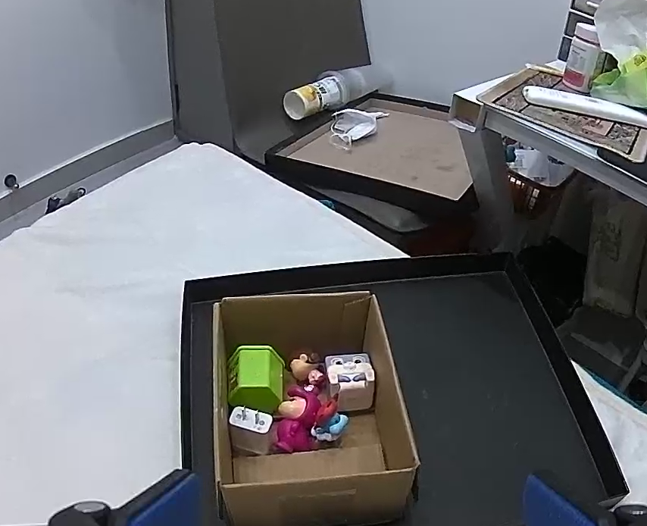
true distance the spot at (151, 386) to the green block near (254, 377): 138 mm
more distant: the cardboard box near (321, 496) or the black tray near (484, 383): the black tray
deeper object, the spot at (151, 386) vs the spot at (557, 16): the spot at (557, 16)
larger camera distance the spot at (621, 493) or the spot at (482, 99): the spot at (482, 99)
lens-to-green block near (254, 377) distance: 509 mm
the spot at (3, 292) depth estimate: 689 mm
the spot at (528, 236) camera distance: 1023 mm
